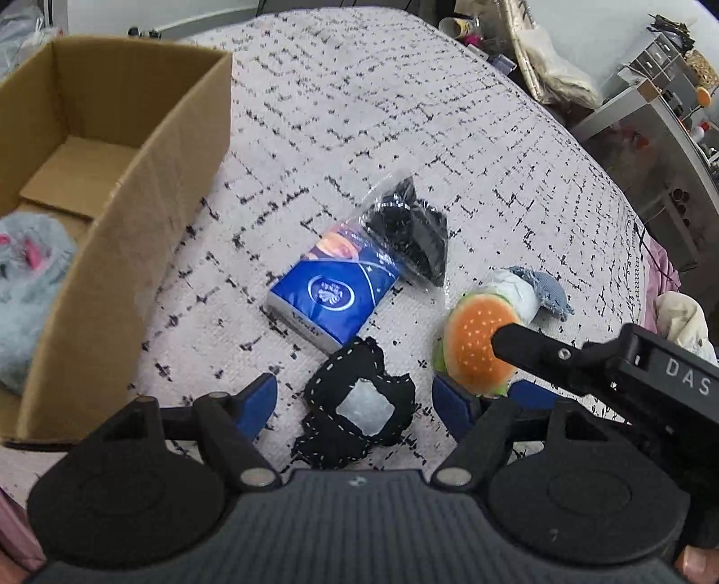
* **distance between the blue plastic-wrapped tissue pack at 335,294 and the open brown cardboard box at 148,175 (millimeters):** 108
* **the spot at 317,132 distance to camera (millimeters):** 250
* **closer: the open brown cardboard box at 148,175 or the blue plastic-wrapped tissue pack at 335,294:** open brown cardboard box
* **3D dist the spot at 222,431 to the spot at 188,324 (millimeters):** 107
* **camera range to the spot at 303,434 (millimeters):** 154
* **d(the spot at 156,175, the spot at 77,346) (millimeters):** 71
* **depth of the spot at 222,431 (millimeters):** 76
